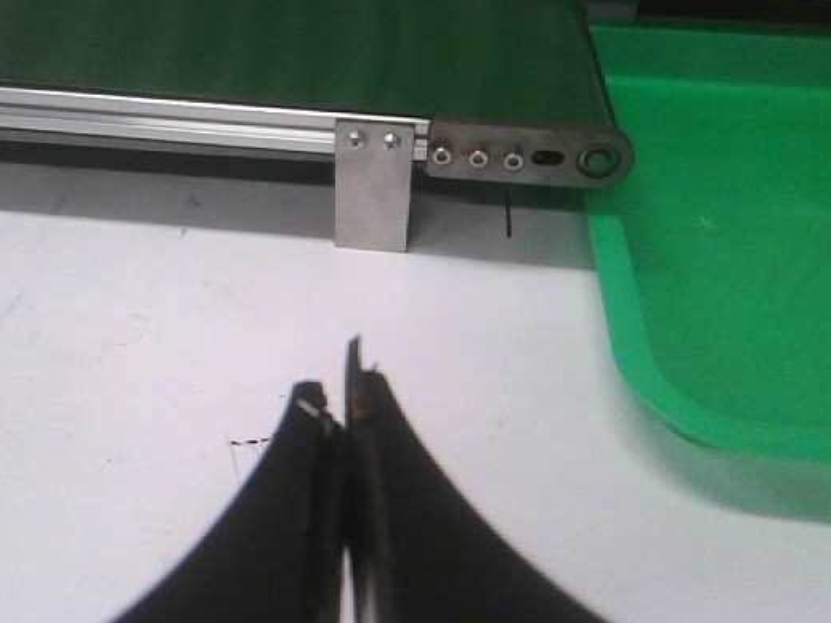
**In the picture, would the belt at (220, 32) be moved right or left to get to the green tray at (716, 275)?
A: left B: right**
B

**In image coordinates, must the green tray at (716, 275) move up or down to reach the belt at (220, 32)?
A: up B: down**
A

